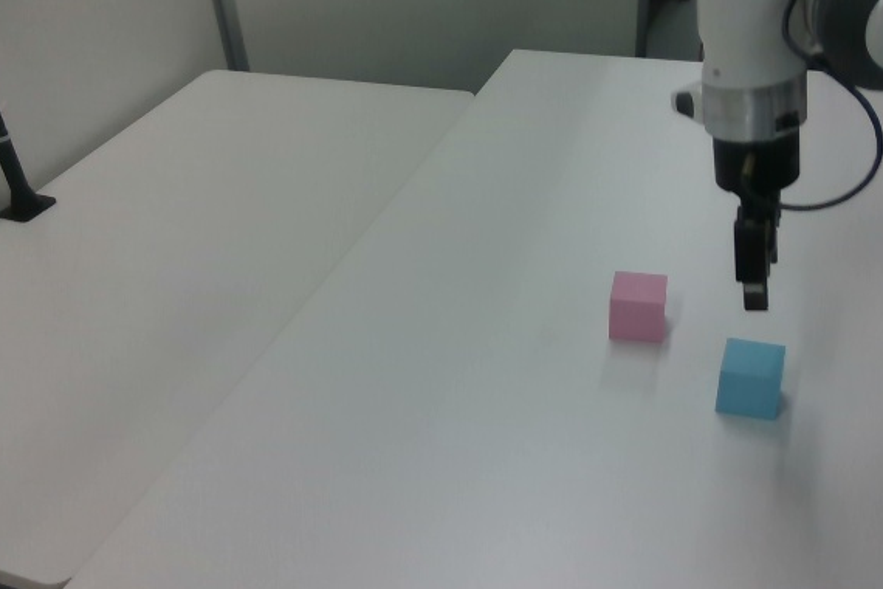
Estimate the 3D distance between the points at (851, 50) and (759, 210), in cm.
18.7
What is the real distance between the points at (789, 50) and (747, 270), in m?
0.196
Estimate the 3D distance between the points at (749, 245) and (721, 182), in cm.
6.5
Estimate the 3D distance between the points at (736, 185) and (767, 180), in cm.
2.7
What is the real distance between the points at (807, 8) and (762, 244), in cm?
19.9
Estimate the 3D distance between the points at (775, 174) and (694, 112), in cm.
9.4
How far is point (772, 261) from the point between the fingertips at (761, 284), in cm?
4.4
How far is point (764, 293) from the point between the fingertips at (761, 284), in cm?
5.4
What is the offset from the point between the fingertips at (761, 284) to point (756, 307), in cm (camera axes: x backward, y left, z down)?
4.8, 2.0, 2.3
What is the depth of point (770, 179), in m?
0.840
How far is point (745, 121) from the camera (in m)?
0.809
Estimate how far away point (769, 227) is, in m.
0.871
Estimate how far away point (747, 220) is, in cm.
84.4
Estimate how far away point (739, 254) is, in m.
0.848
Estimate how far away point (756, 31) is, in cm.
76.7
